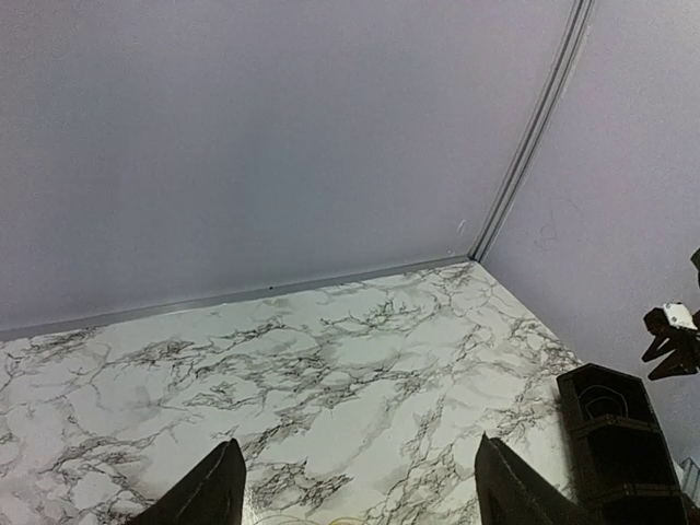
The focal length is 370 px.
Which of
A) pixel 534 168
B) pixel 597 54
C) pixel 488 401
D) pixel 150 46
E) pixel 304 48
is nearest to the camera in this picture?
pixel 150 46

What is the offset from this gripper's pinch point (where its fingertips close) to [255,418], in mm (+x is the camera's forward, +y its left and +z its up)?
(321, 124, -127)

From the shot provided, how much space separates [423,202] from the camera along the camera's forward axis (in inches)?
27.66

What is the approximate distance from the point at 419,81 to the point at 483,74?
0.15 metres

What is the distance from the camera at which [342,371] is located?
0.51m

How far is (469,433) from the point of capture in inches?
18.42

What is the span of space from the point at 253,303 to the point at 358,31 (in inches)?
17.06

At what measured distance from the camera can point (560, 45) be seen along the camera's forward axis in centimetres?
61.0

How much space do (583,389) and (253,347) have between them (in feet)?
1.85

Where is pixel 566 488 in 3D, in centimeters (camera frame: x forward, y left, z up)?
(41.1, -30.2, -31.5)

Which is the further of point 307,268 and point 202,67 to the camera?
point 307,268

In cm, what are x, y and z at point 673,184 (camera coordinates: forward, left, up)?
(50.6, -59.5, 16.1)

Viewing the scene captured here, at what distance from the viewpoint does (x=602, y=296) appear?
0.66 meters

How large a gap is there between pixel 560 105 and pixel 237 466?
86.8cm

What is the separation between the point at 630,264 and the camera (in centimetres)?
60.3

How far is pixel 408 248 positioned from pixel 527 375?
1.154 ft

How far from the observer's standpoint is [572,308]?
2.379 feet

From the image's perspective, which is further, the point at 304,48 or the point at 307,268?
the point at 307,268

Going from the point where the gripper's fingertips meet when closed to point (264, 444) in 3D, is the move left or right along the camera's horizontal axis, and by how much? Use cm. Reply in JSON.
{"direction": "left", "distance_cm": 10.9}

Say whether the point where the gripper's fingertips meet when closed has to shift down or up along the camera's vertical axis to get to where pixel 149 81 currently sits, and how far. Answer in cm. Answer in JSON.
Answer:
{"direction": "up", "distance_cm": 26.3}

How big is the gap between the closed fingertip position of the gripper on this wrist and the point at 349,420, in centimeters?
38.0

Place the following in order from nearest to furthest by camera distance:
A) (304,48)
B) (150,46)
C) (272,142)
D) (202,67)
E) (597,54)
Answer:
(150,46), (202,67), (304,48), (272,142), (597,54)

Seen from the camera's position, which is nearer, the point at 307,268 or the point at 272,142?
the point at 272,142

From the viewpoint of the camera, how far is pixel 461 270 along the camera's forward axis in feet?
2.69

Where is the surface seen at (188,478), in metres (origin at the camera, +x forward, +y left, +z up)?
(0.070, 0.039, -0.048)

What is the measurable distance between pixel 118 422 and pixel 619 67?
1.03 meters

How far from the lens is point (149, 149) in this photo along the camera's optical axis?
1.242 feet
